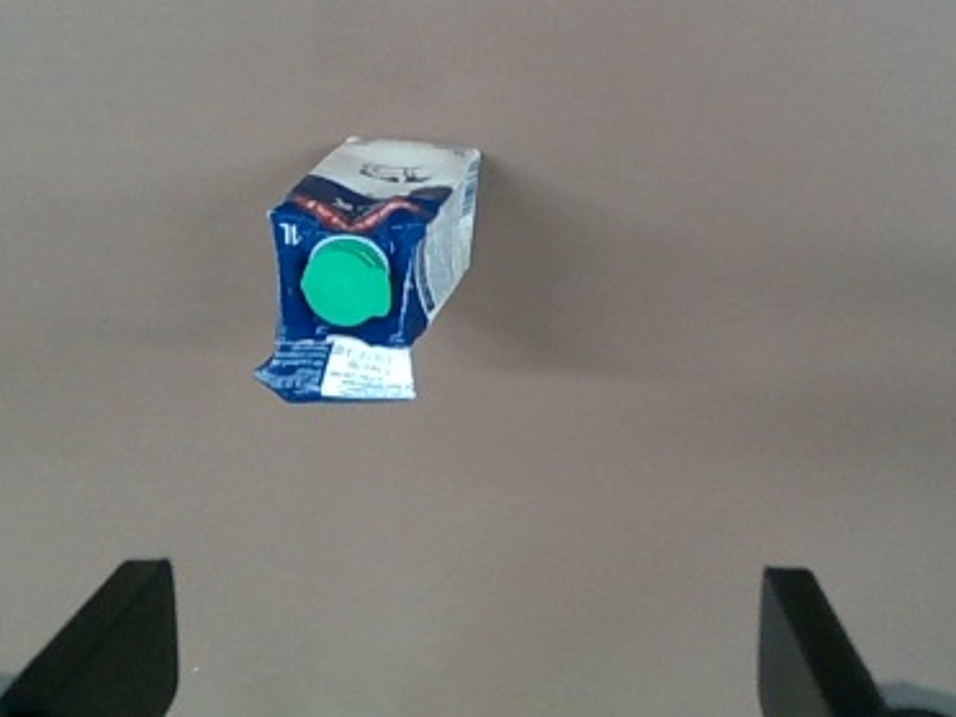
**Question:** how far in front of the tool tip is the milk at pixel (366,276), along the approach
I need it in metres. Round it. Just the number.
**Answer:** 0.21

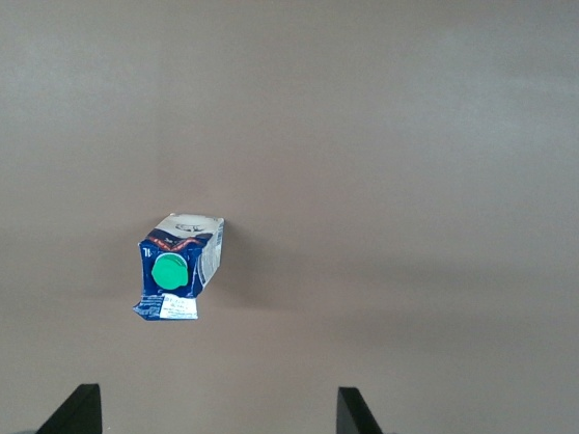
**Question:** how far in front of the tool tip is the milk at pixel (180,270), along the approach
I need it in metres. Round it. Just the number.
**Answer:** 0.21

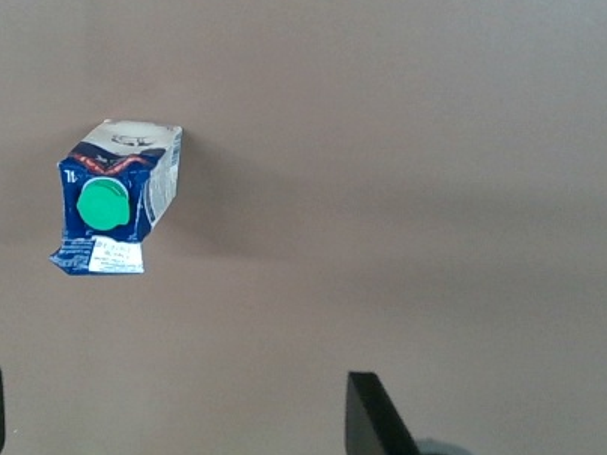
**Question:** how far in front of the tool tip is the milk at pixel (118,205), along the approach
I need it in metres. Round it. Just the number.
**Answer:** 0.21

